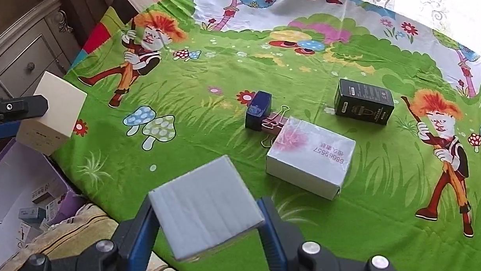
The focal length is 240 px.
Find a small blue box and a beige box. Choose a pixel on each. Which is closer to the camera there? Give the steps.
Small blue box: pixel (258, 111), depth ~ 30.5 cm
Beige box: pixel (54, 119), depth ~ 18.5 cm
Compare the depths: 18.5 < 30.5
Answer: beige box
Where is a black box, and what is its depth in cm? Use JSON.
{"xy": [365, 101], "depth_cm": 27.0}
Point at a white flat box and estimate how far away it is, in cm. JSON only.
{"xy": [205, 209], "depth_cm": 9.3}
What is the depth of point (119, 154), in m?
0.336
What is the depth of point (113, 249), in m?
0.071
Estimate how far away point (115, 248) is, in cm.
7.2
